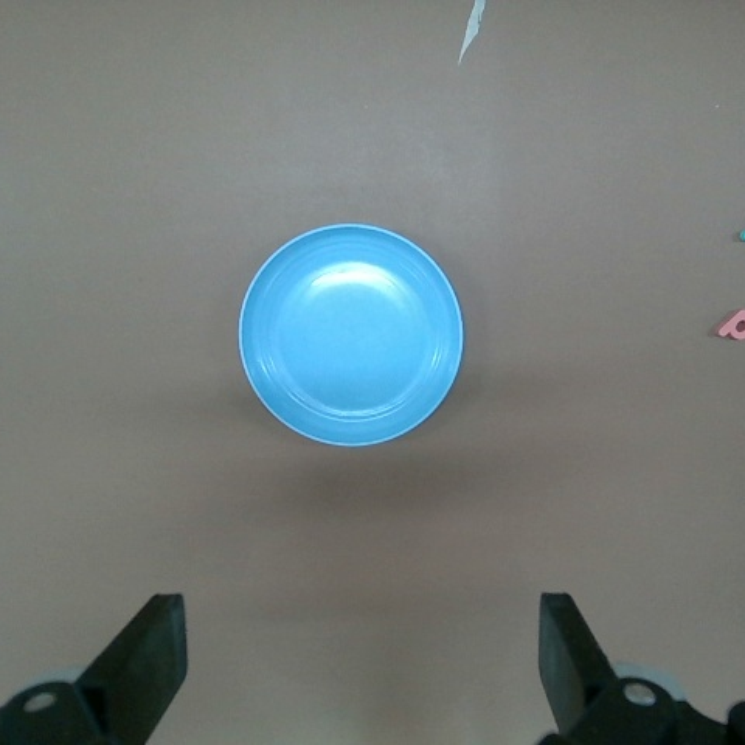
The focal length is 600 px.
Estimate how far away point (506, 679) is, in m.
0.629
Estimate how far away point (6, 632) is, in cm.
59.8
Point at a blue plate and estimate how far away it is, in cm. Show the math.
Position in the image: (351, 322)
Endpoints: (239, 335), (461, 335)
Size in the image = 461 - 239 = 222 px
Actual size ~ 19.6 cm
Distance from the camera = focal length * actual size / size in the image = 600 * 19.6 / 222 = 53.0 cm
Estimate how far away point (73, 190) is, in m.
0.522
